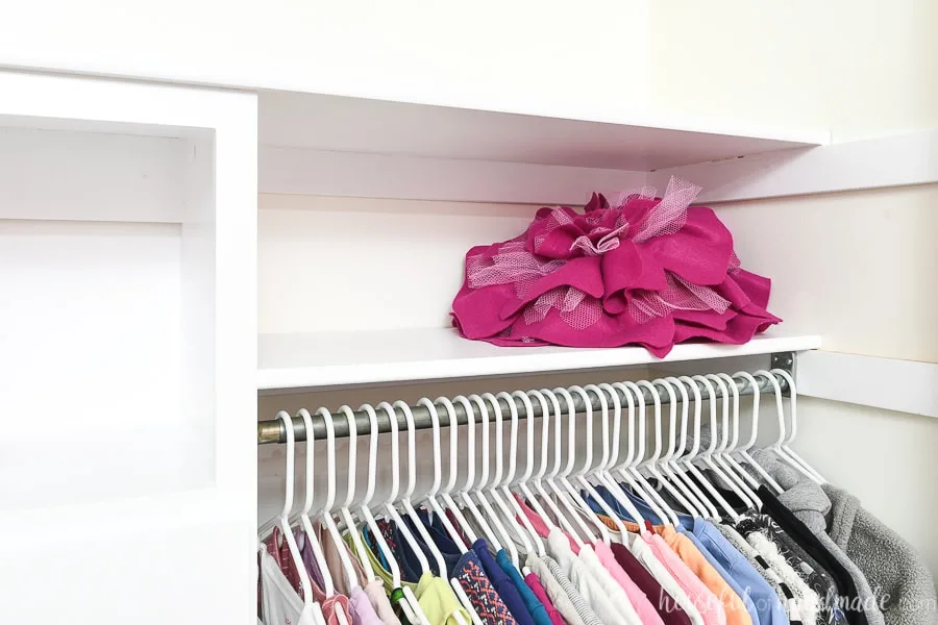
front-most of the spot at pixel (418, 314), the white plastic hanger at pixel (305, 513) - the white plastic hanger at pixel (305, 513)
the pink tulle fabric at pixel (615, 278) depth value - 4.5 feet
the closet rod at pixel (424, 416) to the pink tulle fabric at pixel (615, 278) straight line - 1.0 feet
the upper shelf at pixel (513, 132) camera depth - 4.4 feet
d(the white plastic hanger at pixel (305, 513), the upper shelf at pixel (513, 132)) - 1.7 feet
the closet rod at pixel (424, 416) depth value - 4.3 feet
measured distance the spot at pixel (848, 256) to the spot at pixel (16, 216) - 3.5 feet
